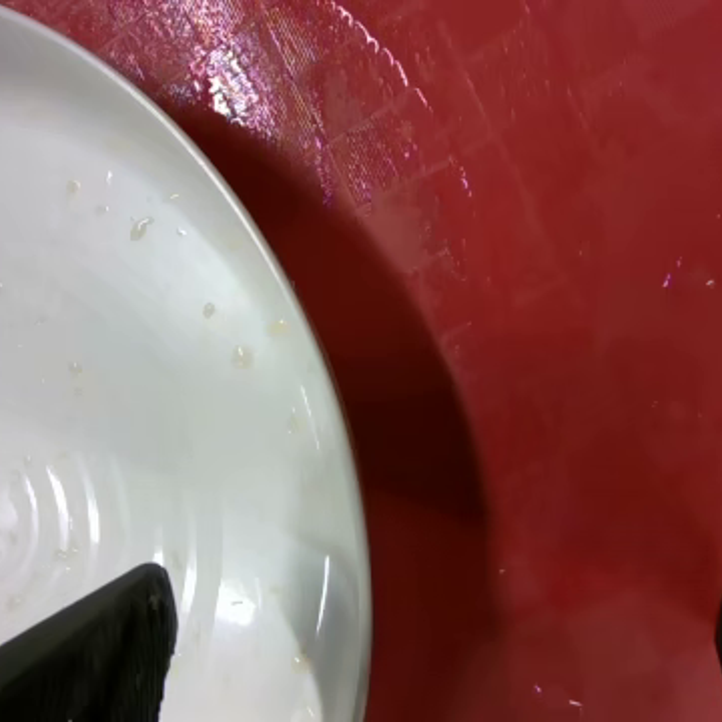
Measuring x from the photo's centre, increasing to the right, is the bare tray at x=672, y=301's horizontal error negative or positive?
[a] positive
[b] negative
[a] positive
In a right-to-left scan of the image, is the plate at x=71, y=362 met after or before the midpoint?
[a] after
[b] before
[a] after
